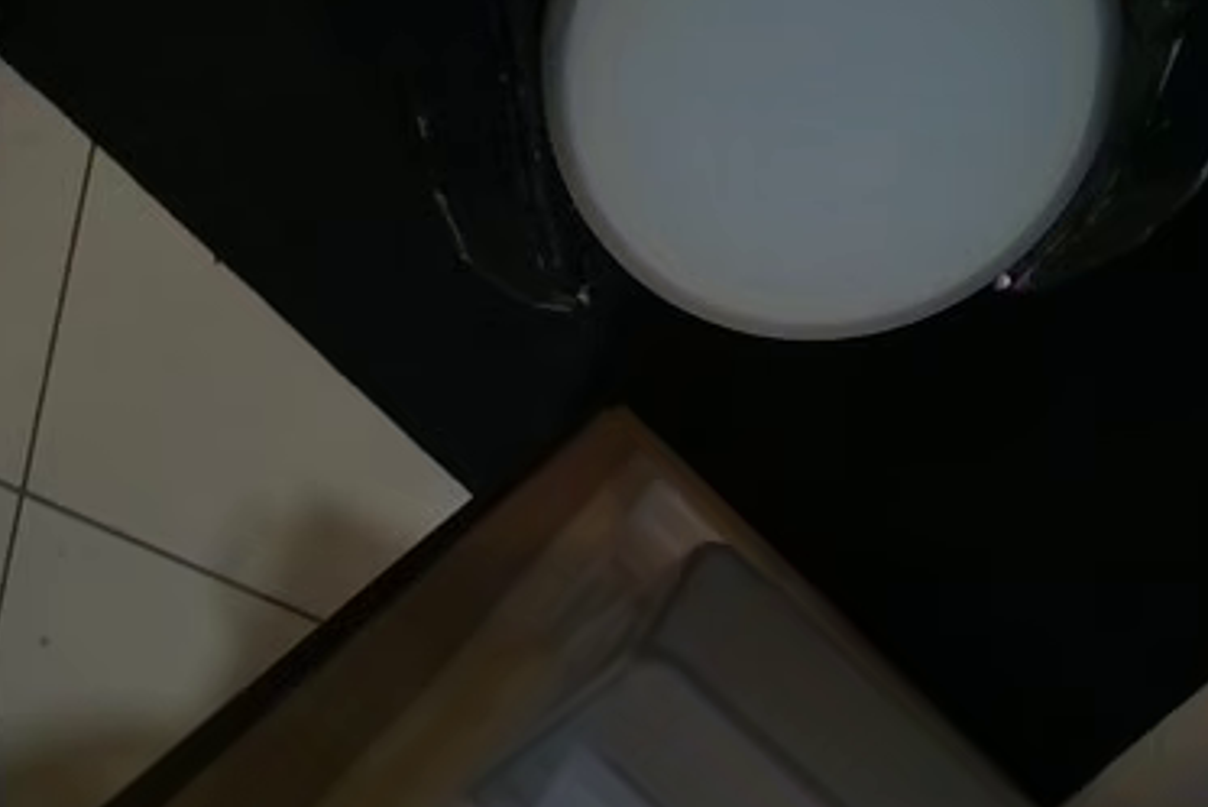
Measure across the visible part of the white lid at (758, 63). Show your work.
Real size ≈ 3.2 cm
Opposite edges: (552, 63), (1109, 63)
Size in pixels = 1109 - 552 = 557 px
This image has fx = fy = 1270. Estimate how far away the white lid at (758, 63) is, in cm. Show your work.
Depth = focal length * real size / size in pixels = 1270 * 3.2 / 557 = 7.3 cm
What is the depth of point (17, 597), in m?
0.84
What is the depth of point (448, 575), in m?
0.42
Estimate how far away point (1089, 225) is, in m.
0.09
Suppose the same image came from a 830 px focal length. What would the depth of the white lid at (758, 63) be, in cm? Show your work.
Depth = focal length * real size / size in pixels = 830 * 3.2 / 557 = 4.8 cm
